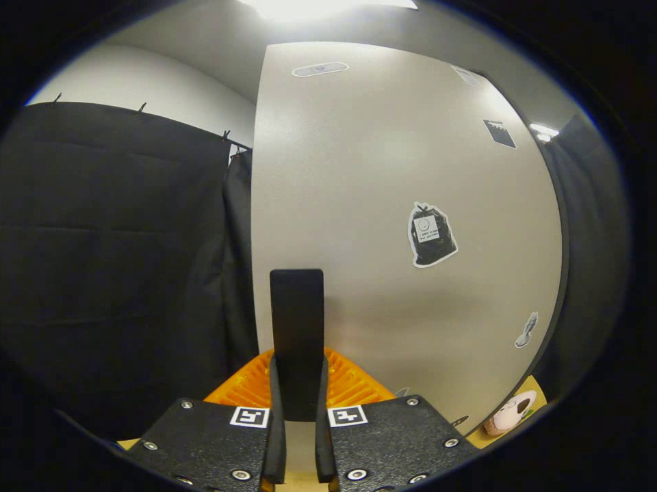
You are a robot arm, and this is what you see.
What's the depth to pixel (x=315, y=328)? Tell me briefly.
The camera sees pixel (x=315, y=328) at a depth of 0.131 meters.
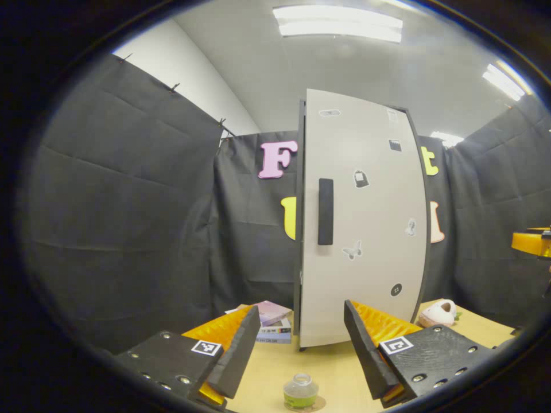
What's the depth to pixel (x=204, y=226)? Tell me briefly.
The camera sees pixel (x=204, y=226) at a depth of 1.168 meters.
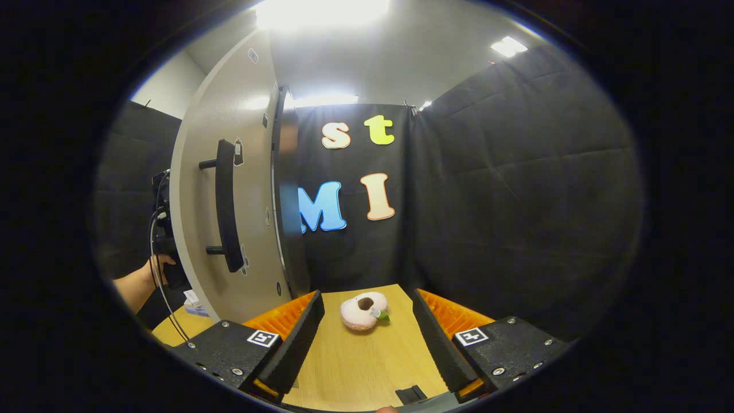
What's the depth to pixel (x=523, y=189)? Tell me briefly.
The camera sees pixel (x=523, y=189) at a depth of 0.447 meters.
